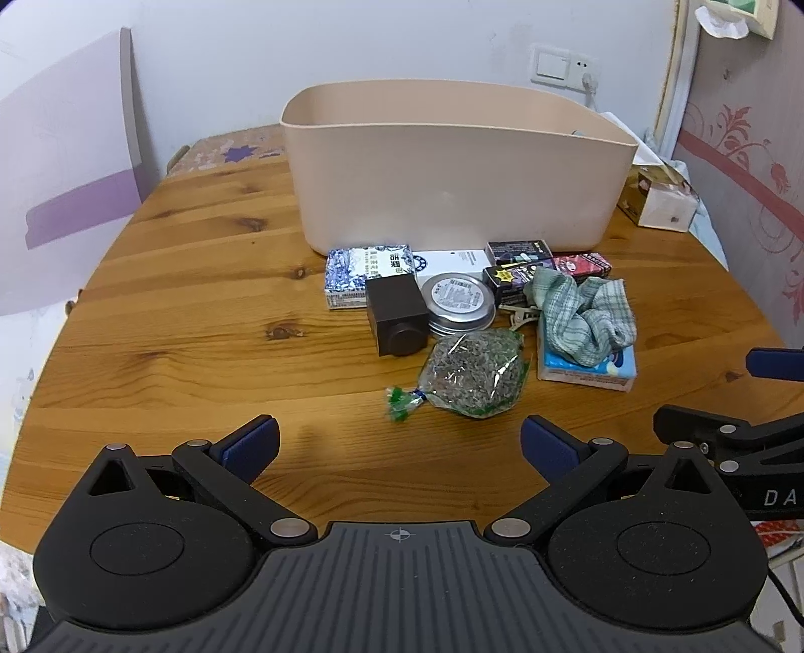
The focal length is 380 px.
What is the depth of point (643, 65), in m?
0.579
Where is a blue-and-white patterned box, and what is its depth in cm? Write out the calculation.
Location: (347, 270)
Edges: (324, 280), (413, 272)
Size in pixels = sqrt((413 - 324)^2 + (280 - 272)^2) = 89 px
True size: about 6.3 cm
Depth = focal length * true size / size in pixels = 380 * 6.3 / 89 = 26.9 cm
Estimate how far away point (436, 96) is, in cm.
36.6
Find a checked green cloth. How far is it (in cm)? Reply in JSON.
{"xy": [590, 323], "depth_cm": 20.1}
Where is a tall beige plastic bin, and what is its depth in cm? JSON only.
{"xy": [425, 164], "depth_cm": 23.2}
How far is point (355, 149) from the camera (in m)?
0.221
